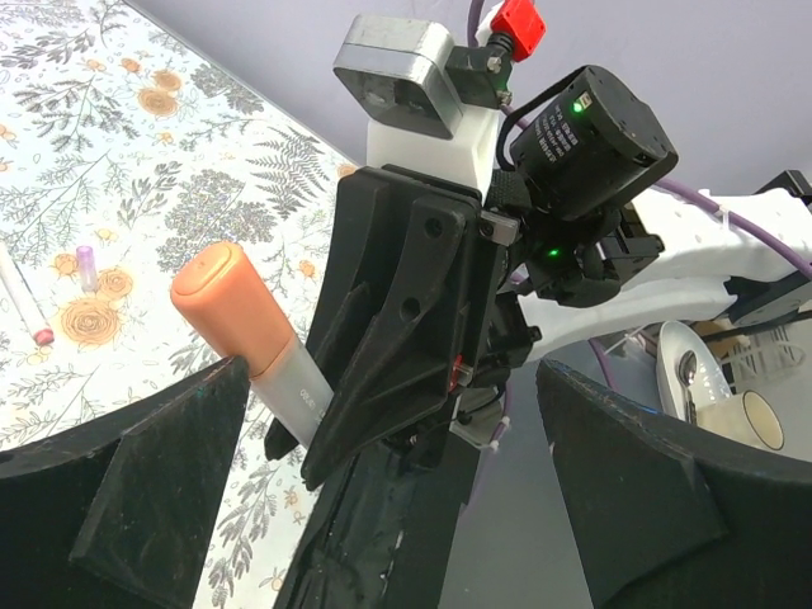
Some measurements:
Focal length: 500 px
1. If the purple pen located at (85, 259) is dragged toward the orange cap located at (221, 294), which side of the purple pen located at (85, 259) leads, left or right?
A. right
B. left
A
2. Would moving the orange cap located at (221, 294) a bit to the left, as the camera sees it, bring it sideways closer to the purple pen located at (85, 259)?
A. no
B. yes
B
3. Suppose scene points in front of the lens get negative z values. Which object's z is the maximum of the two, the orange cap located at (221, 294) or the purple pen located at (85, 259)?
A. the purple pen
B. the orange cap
B
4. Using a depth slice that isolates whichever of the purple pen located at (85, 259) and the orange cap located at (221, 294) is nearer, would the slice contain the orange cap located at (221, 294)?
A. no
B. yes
B
